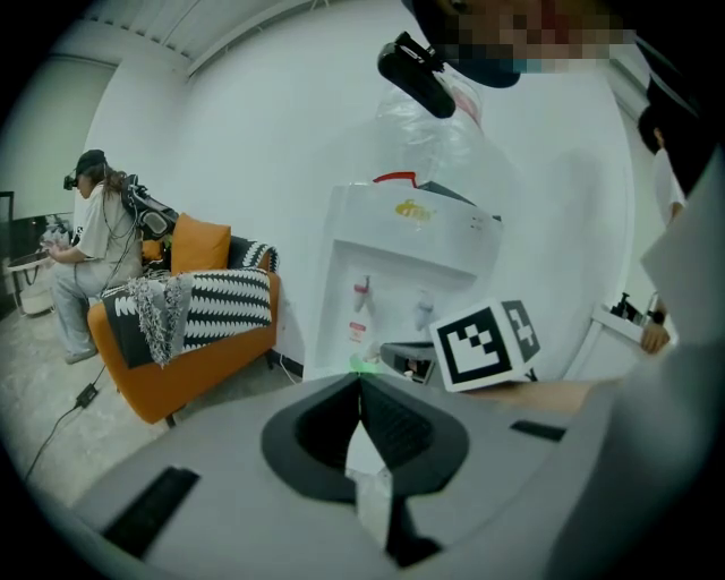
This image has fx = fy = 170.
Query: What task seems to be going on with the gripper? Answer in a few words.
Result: Using a water dispenser
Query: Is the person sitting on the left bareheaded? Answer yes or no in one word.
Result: No
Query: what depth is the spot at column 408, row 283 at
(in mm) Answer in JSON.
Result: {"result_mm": 294}
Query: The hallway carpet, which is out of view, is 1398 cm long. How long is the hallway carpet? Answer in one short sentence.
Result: The hallway carpet is 1398 cm long.
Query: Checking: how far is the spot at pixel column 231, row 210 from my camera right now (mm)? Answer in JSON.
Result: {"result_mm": 773}
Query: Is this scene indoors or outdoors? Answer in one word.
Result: Indoors
